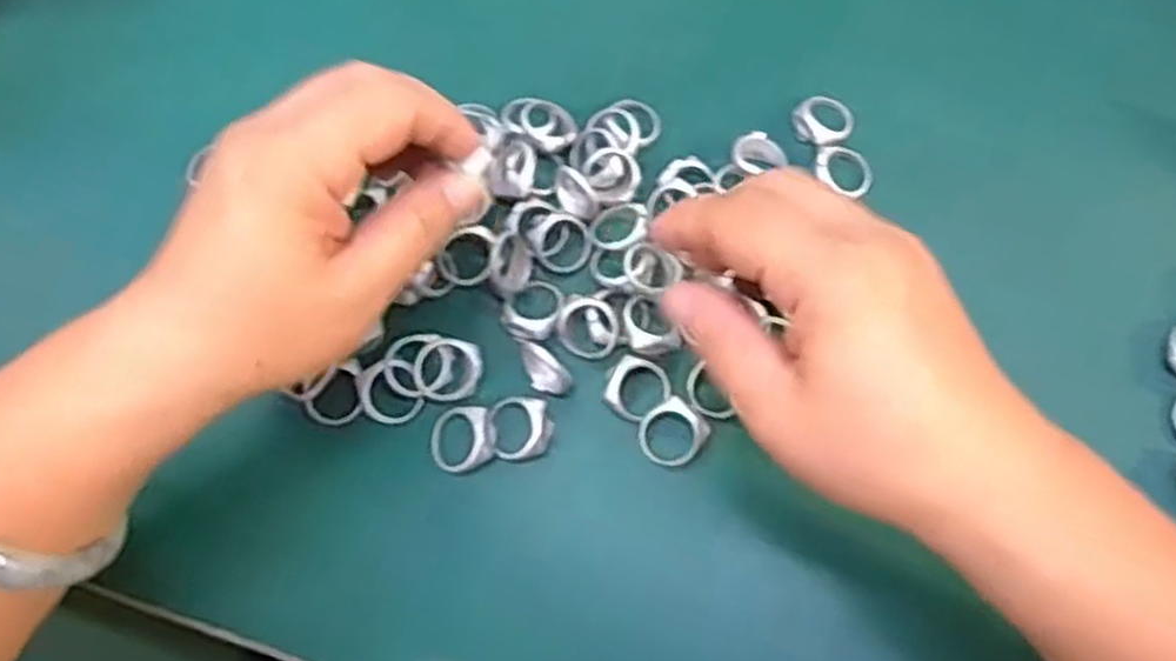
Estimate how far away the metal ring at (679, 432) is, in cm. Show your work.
Endpoints: (693, 407), (648, 459)
True span ≈ 2.5 cm
Span in the image = √((693 - 648)² + (459 - 407)²) = 69 px
Focal length ≈ 930 px
Depth = focal length × true span / span in the image = 930 × 2.5 / 69 = 33.7 cm
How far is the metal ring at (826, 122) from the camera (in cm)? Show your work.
Endpoints: (791, 122), (854, 122)
True span ≈ 2.6 cm
Span in the image = 854 - 791 = 63 px
Depth = focal length × true span / span in the image = 930 × 2.6 / 63 = 38.4 cm
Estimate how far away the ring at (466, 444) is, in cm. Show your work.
Endpoints: (461, 405), (461, 475)
True span ≈ 2.5 cm
Span in the image = 475 - 405 = 70 px
Depth = focal length × true span / span in the image = 930 × 2.5 / 70 = 33.2 cm
